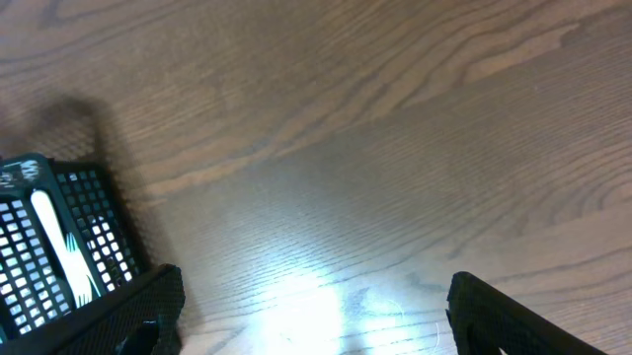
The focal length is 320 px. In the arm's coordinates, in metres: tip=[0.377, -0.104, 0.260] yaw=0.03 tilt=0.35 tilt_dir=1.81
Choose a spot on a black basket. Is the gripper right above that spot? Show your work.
Black basket: pixel (36, 292)
Where the gripper would land: (331, 186)
Gap right in the picture ≈ -0.336 m
Gap up in the picture ≈ -0.124 m
Picture right, in the arm's axes = (cos(yaw), sin(yaw)) = (cos(0.03), sin(0.03)) = (1.000, 0.030)
Picture up, in the arm's axes = (-sin(yaw), cos(yaw)) = (-0.030, 1.000)
Move = gap right × picture right + gap up × picture up = -0.336 × (1.000, 0.030) + (-0.124) × (-0.030, 1.000) = (-0.332, -0.134) m
Target = tip + move = (0.377, -0.104) + (-0.332, -0.134) = (0.045, -0.238) m
Distance to move = √((-0.332)² + (-0.134)²) = 0.358 m
Lined up (within 0.02 m)? 0.358 ≥ 0.02, so no
